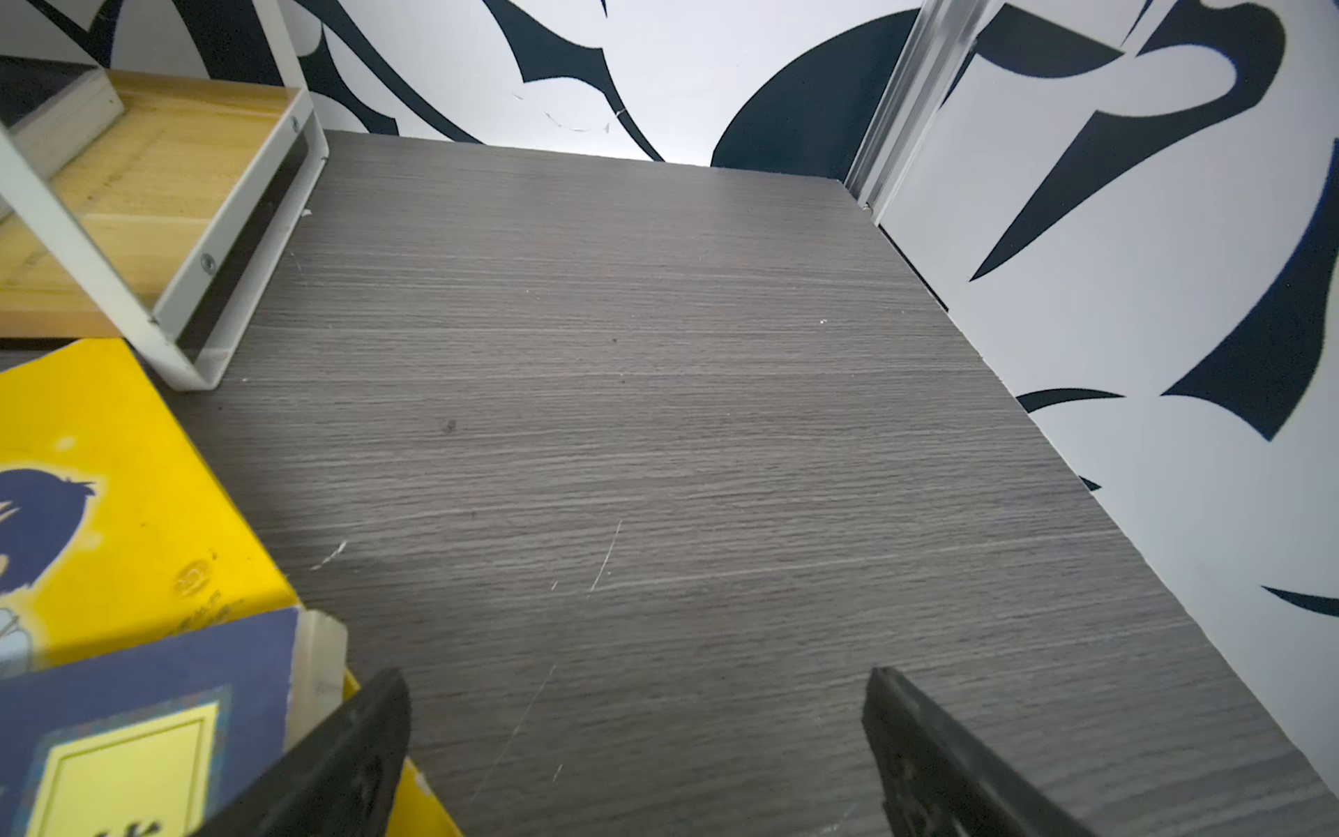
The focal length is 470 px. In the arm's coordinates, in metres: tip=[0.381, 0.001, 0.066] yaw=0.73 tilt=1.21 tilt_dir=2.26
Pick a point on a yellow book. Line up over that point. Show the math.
Yellow book: at (132, 553)
Going straight down, the gripper lands at: (614, 745)
Error right in the image ≈ -0.139 m
Error up in the image ≈ 0.038 m
Image right, in the arm's axes = (cos(yaw), sin(yaw)) = (cos(0.73), sin(0.73)) = (0.745, 0.667)
Image up, in the arm's axes = (-sin(yaw), cos(yaw)) = (-0.667, 0.745)
Move = error right × image right + error up × image up = -0.139 × (0.745, 0.667) + 0.038 × (-0.667, 0.745) = (-0.129, -0.064) m
Goal = tip + move = (0.381, 0.001) + (-0.129, -0.064) = (0.252, -0.063) m
Distance to move = √((-0.129)² + (-0.064)²) = 0.144 m
Lined up already (within 0.02 m)? 0.144 ≥ 0.02, so no
